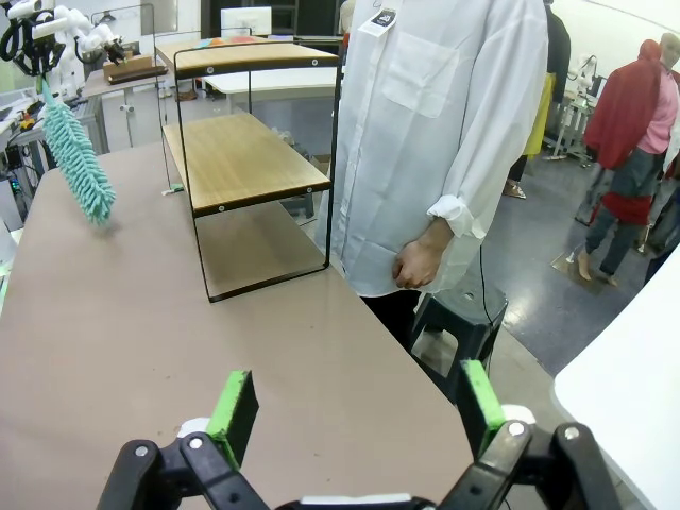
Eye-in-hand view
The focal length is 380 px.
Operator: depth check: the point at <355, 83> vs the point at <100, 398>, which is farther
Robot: point at <355, 83>
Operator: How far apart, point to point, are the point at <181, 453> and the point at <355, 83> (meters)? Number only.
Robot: 0.743
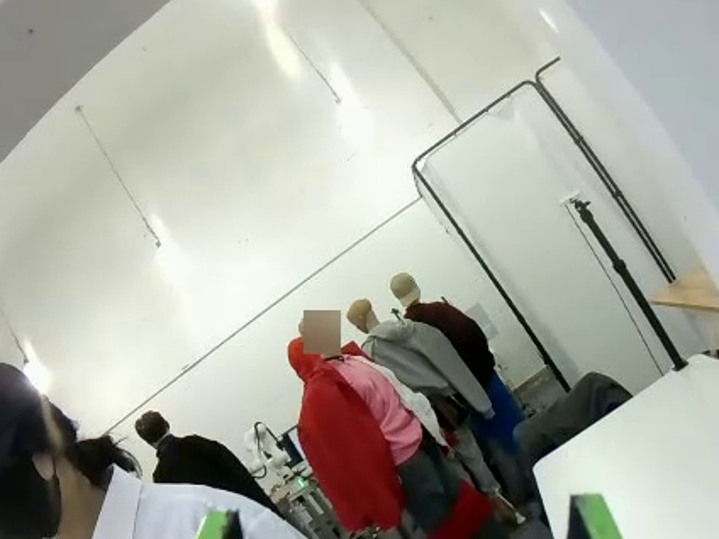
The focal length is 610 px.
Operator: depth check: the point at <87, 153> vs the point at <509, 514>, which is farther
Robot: point at <87, 153>
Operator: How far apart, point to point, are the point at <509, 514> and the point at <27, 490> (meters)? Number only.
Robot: 3.115
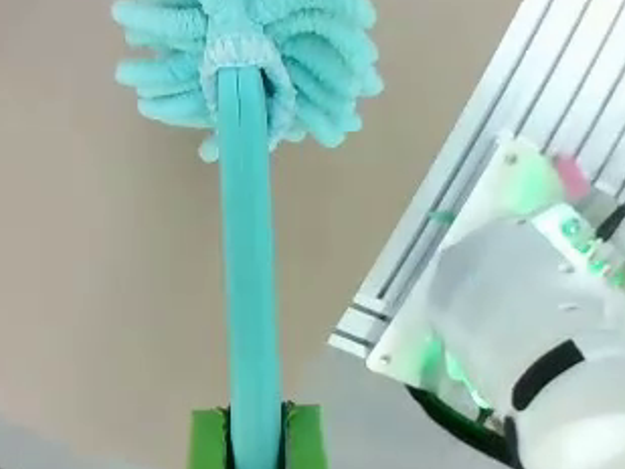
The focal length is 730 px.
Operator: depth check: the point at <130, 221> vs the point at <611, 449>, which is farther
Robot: point at <130, 221>
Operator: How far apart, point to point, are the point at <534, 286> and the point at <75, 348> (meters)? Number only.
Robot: 0.330
